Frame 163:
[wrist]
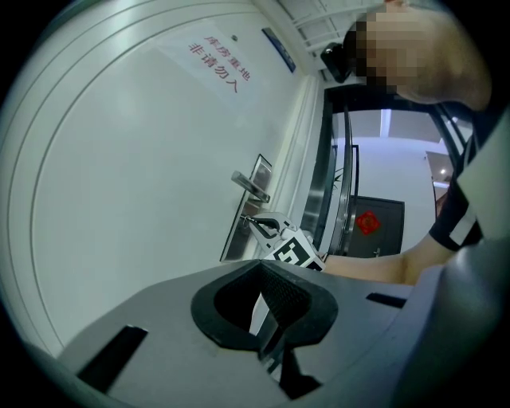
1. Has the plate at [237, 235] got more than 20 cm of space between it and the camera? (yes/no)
yes
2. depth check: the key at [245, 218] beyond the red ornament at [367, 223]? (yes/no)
no
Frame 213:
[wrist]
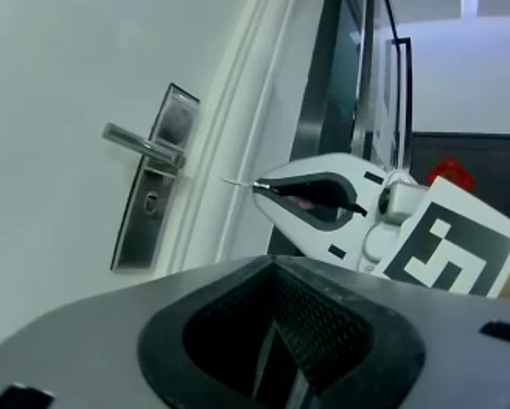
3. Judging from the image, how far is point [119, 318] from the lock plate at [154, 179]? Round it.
36 cm
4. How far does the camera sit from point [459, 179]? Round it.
235 cm
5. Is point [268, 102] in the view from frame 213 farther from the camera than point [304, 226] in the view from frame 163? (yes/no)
no
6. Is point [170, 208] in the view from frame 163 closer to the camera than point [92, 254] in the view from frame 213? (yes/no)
yes
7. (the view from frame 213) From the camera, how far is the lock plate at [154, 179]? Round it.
39 cm
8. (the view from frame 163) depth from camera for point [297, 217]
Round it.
55 cm
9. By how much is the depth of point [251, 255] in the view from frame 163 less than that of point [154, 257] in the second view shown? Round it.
7 cm
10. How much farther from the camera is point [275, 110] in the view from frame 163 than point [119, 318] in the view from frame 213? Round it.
33 cm
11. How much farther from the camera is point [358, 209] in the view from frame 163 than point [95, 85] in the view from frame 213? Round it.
219 cm
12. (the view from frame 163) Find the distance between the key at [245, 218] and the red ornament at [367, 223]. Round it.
331 cm
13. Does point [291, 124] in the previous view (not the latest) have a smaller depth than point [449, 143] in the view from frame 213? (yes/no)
yes
